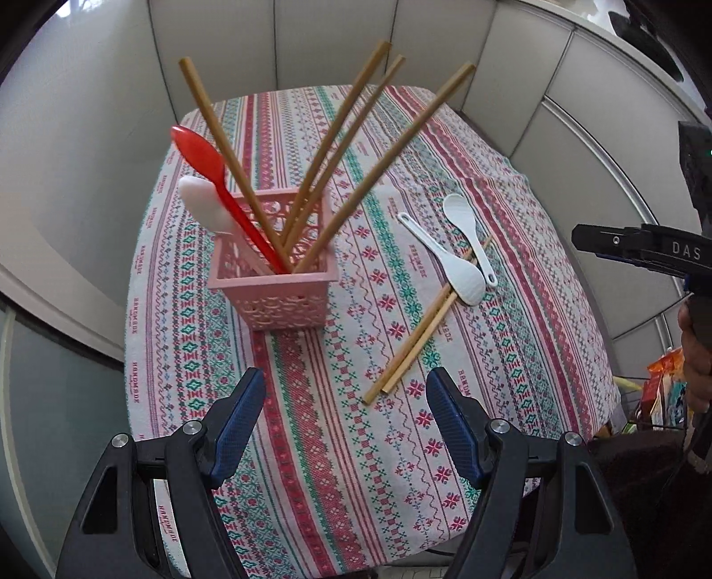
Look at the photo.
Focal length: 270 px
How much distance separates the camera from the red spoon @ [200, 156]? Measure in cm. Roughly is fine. 12 cm
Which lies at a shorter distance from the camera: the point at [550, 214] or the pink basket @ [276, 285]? The pink basket @ [276, 285]
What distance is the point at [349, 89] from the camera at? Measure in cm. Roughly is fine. 47 cm
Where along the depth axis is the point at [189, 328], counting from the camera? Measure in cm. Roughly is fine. 23 cm
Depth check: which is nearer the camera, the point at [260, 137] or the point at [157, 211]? The point at [157, 211]
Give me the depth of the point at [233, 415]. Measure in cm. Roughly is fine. 8 cm
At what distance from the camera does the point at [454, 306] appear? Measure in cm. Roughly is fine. 27 cm
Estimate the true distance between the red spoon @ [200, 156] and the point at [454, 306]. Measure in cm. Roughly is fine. 26 cm
